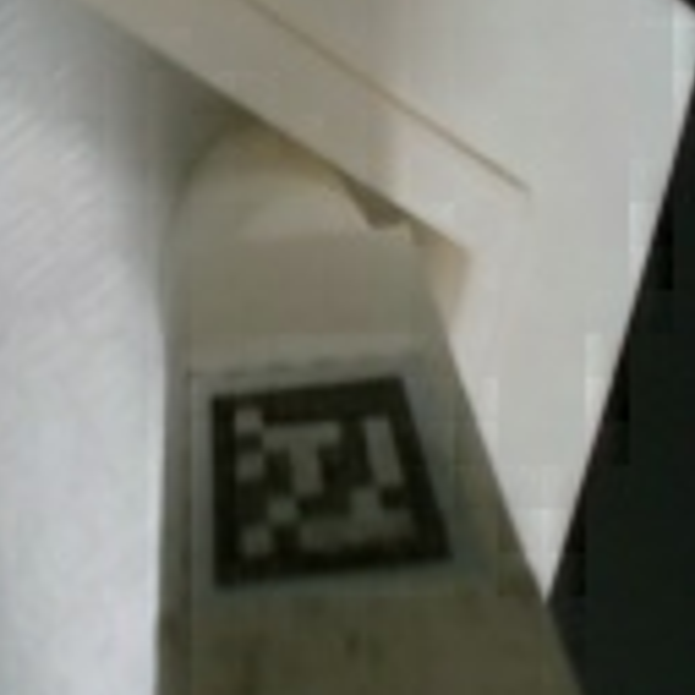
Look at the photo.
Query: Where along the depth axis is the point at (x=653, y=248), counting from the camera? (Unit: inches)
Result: 6.3 in
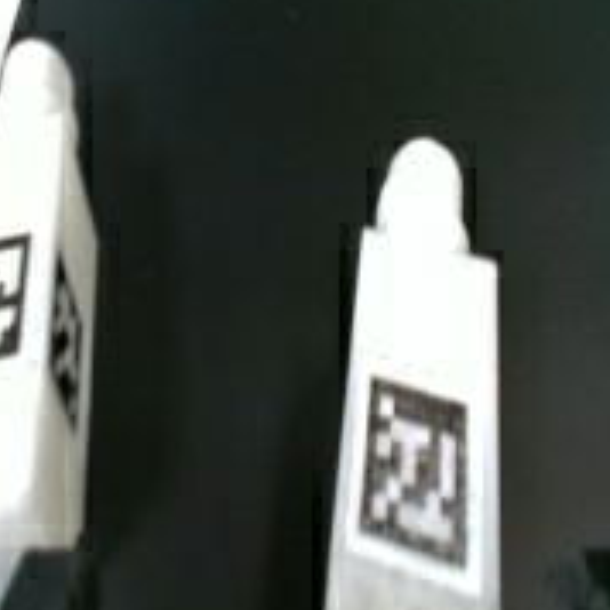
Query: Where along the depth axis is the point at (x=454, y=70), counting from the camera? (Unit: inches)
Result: 7.5 in
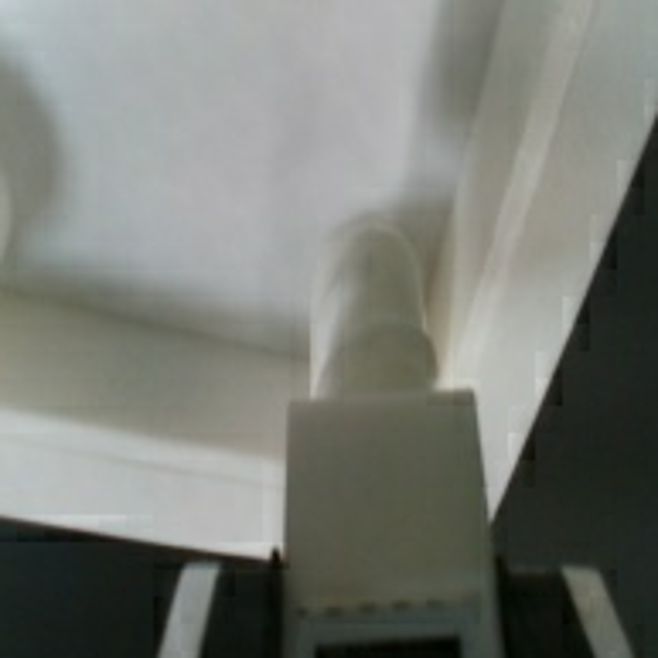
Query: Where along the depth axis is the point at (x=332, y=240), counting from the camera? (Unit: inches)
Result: 6.1 in
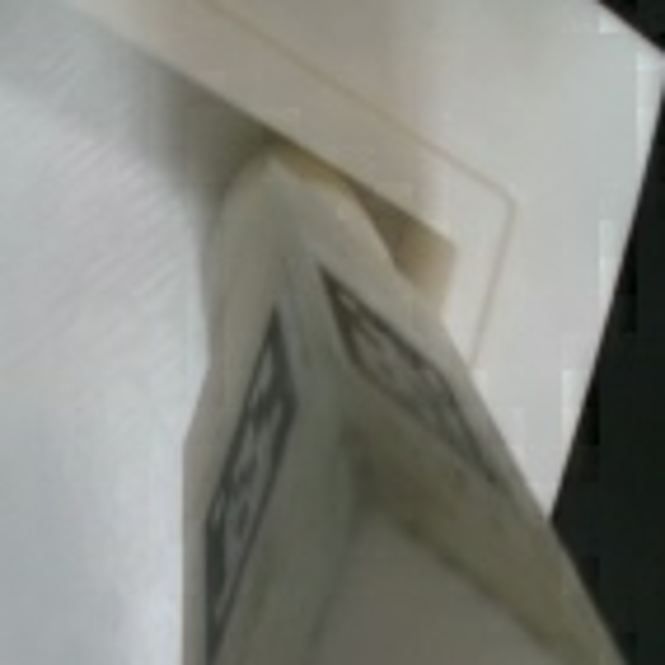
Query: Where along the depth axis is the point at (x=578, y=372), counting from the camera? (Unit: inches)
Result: 4.9 in
